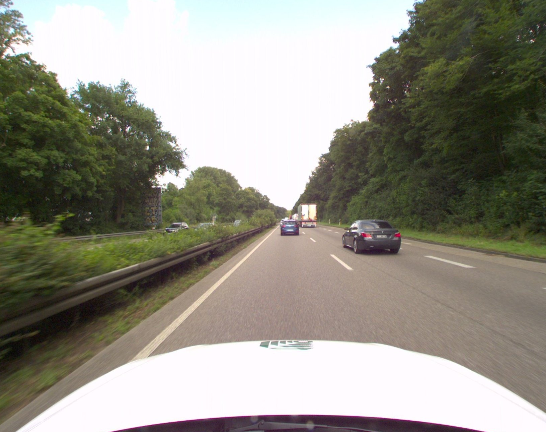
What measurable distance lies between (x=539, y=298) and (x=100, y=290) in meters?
7.41

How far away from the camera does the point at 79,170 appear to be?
26.0 meters

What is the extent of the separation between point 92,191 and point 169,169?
11.0m

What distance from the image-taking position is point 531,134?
47.1 feet

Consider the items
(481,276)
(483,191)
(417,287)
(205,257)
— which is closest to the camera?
(417,287)

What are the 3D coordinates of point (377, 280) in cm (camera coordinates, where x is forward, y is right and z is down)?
(763, 249, 152)

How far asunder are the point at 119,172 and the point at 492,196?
34016 mm

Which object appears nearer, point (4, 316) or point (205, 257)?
point (4, 316)

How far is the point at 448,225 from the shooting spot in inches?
867

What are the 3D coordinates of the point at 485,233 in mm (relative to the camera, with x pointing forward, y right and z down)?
(17791, 11904, 975)

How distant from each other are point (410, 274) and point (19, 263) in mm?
8008

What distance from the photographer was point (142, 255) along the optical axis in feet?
21.3

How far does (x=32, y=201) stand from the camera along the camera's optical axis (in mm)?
28182

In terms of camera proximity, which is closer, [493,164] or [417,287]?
[417,287]

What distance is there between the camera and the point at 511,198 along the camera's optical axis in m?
16.0

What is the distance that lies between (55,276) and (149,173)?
1481 inches

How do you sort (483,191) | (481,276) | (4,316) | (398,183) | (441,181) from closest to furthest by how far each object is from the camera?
1. (4,316)
2. (481,276)
3. (483,191)
4. (441,181)
5. (398,183)

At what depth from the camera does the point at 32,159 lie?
21.4 metres

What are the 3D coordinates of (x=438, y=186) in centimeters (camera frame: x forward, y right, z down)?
(2408, 1247, -216)

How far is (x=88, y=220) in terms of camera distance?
3495 cm

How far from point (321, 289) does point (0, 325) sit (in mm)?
5226

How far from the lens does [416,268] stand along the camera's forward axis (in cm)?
938

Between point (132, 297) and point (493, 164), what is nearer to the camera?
point (132, 297)
